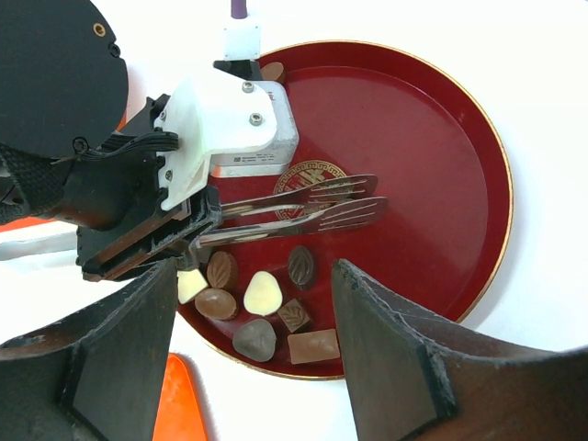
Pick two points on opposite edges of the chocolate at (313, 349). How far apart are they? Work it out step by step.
Physical size ~ 2.1 cm
Endpoints: (311, 331), (315, 361)
Size in the image = sqrt((315 - 311)**2 + (361 - 331)**2) = 30 px
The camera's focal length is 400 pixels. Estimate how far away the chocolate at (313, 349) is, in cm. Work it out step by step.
Depth = focal length * physical size / size in the image = 400 * 2.1 / 30 = 28.0 cm
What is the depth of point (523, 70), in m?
0.344
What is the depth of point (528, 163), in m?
0.317
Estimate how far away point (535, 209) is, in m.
0.304
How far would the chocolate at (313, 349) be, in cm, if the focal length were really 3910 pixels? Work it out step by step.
Depth = focal length * physical size / size in the image = 3910 * 2.1 / 30 = 273.7 cm
